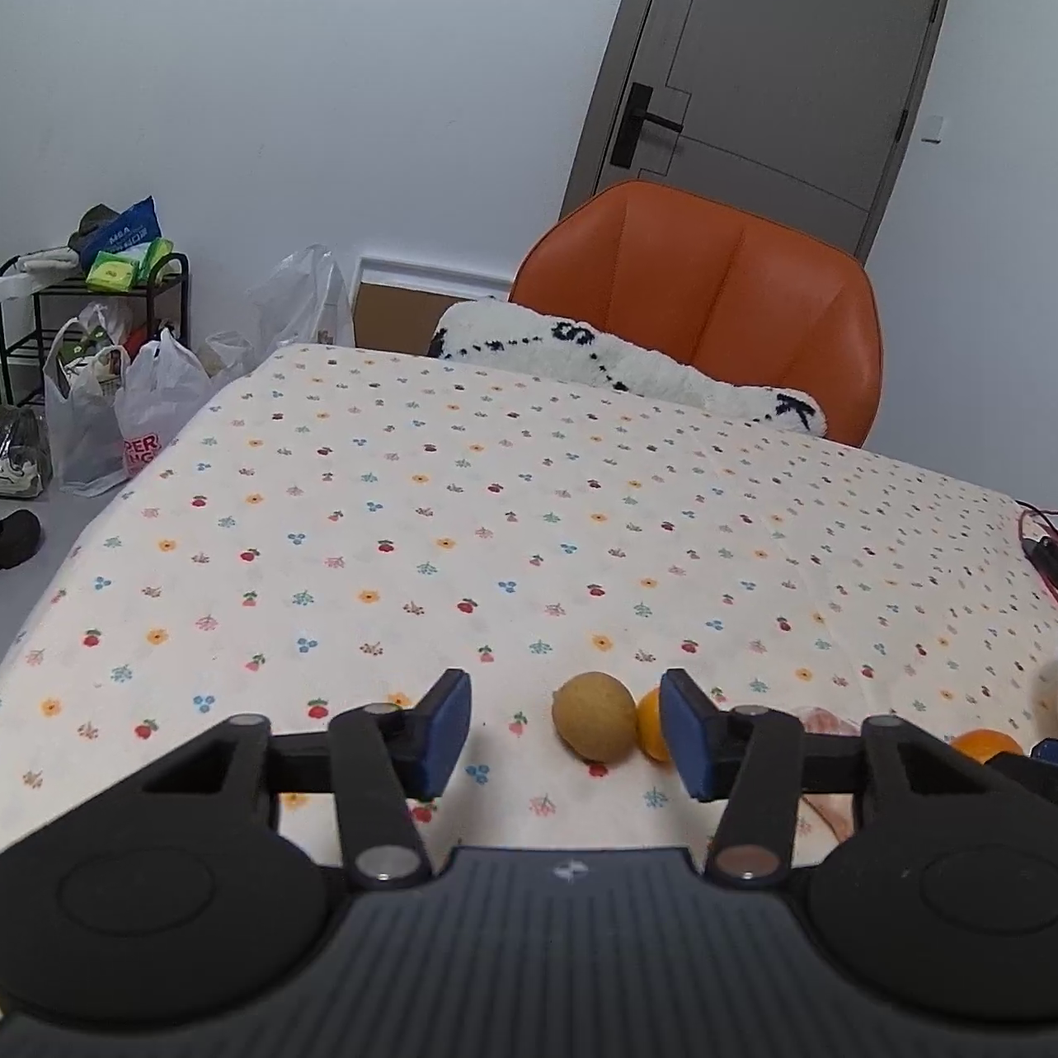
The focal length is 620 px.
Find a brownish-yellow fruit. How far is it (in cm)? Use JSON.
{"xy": [595, 721], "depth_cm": 17.8}
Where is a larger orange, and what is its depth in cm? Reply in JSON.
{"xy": [994, 740], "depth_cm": 18.5}
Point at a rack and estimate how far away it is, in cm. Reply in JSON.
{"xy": [77, 285], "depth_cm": 111.7}
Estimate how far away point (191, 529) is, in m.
0.218
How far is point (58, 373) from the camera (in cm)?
108.3
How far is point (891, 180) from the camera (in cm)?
135.8
